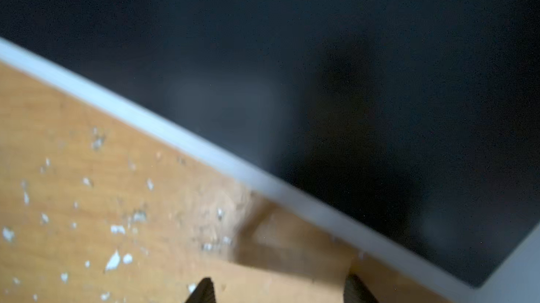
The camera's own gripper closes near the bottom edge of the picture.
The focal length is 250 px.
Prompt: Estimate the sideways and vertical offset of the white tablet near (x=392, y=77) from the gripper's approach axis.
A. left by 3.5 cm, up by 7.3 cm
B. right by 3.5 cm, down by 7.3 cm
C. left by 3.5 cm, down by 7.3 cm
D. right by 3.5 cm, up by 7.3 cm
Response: D. right by 3.5 cm, up by 7.3 cm

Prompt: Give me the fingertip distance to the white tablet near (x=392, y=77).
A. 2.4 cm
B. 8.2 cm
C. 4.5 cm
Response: B. 8.2 cm

